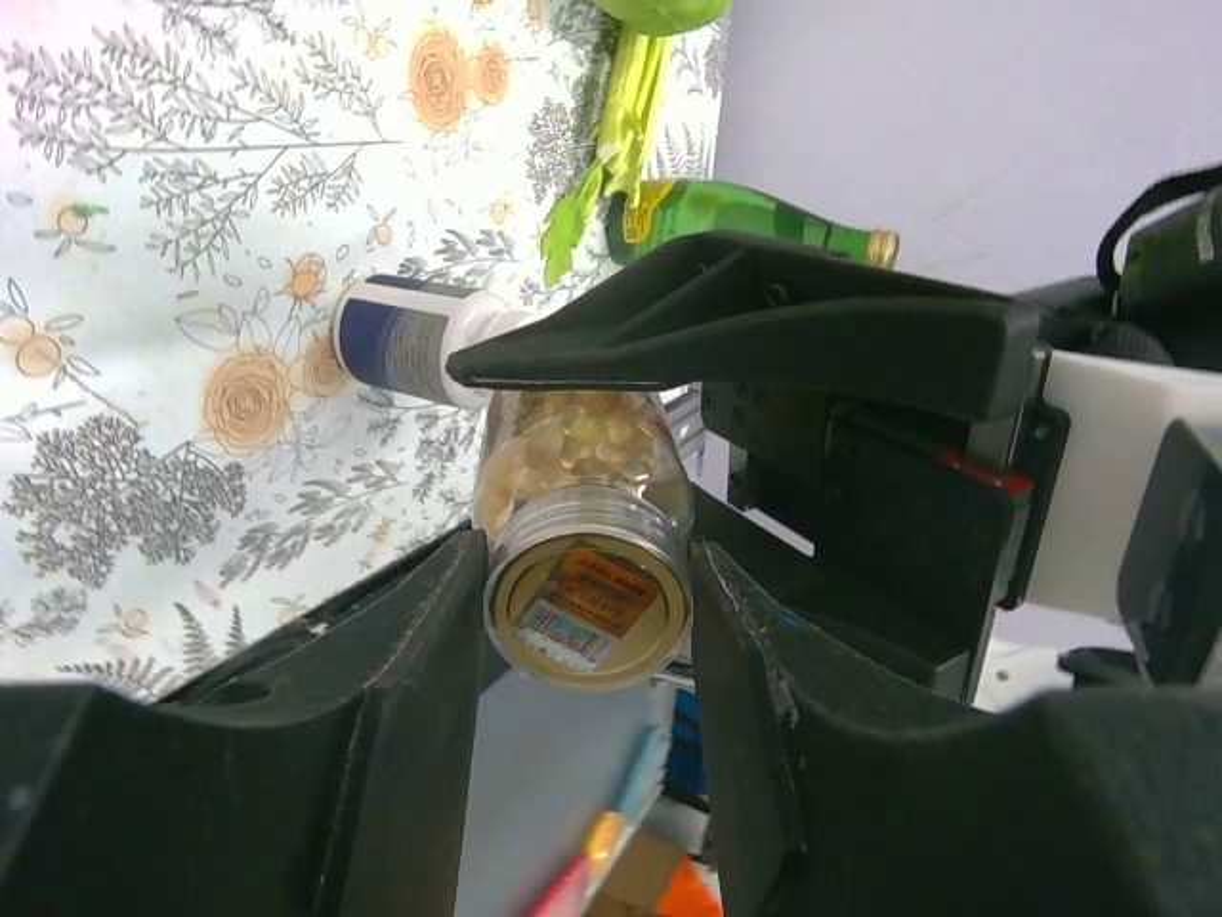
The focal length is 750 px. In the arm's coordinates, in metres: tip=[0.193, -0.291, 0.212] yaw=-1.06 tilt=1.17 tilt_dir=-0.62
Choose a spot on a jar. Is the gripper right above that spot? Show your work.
Jar: pixel (583, 491)
Where the gripper would land: (21, 399)
Gap right in the picture ≈ -0.001 m
Gap up in the picture ≈ 0.015 m (as if seen from straight overhead; perspective puts the point's pixel below the landing spot)
Picture right, in the arm's axes = (cos(yaw), sin(yaw)) = (cos(-1.06), sin(-1.06)) = (0.489, -0.872)
Picture up, in the arm's axes = (-sin(yaw), cos(yaw)) = (0.872, 0.489)
Move = gap right × picture right + gap up × picture up = -0.001 × (0.489, -0.872) + 0.015 × (0.872, 0.489) = (0.013, 0.008) m
New position = tip + move = (0.193, -0.291) + (0.013, 0.008) = (0.206, -0.283) m
Length of the move = √(0.013² + 0.008²) = 0.015 m
Lined up (within 0.02 m)? 0.015 < 0.02, so yes
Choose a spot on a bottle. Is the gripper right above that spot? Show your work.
Bottle: pixel (676, 209)
Where the gripper would land: (21, 399)
Gap right in the picture ≈ 0.375 m
Gap up in the picture ≈ 0.009 m
Picture right, in the arm's axes = (cos(yaw), sin(yaw)) = (cos(-1.06), sin(-1.06)) = (0.489, -0.872)
Picture up, in the arm's axes = (-sin(yaw), cos(yaw)) = (0.872, 0.489)
Move = gap right × picture right + gap up × picture up = 0.375 × (0.489, -0.872) + 0.009 × (0.872, 0.489) = (0.191, -0.323) m
New position = tip + move = (0.193, -0.291) + (0.191, -0.323) = (0.384, -0.614) m
Length of the move = √(0.191² + (-0.323)²) = 0.375 m
Lined up (within 0.02 m)? 0.375 ≥ 0.02, so no
